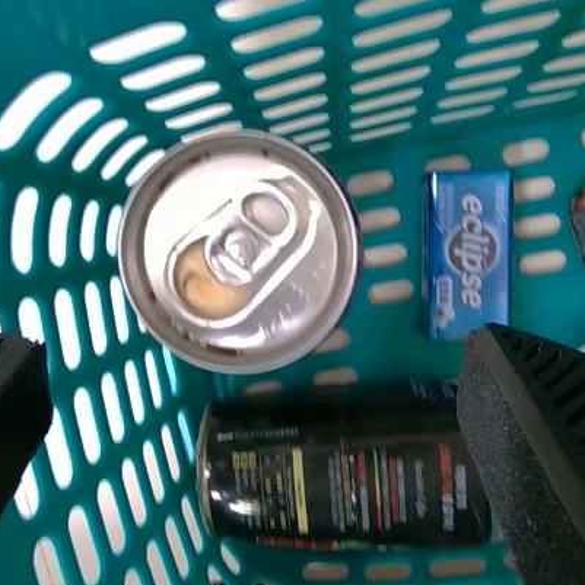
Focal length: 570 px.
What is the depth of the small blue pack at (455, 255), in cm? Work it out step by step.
Physical size: about 3.8 cm
Endpoints: (423, 255), (511, 255)
Apparent size = 511 - 423 = 88 px
Depth = focal length * physical size / apparent size = 570 * 3.8 / 88 = 24.6 cm
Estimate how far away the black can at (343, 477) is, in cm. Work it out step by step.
Physical size: about 6.2 cm
Endpoints: (343, 388), (344, 544)
Apparent size = sqrt((344 - 343)^2 + (544 - 388)^2) = 156 px
Depth = focal length * physical size / apparent size = 570 * 6.2 / 156 = 22.7 cm
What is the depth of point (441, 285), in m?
0.251
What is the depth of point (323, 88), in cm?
17.5
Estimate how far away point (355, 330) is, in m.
0.277
